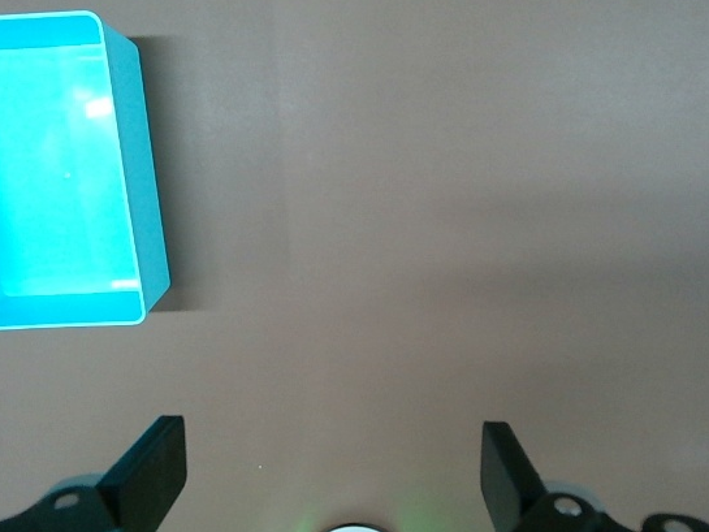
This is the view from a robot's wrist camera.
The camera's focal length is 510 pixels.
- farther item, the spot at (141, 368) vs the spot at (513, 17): the spot at (141, 368)
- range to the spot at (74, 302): 63.4 centimeters
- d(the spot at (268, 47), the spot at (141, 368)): 44.5 centimeters
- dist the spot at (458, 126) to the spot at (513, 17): 13.5 centimeters
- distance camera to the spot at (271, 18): 57.4 centimeters
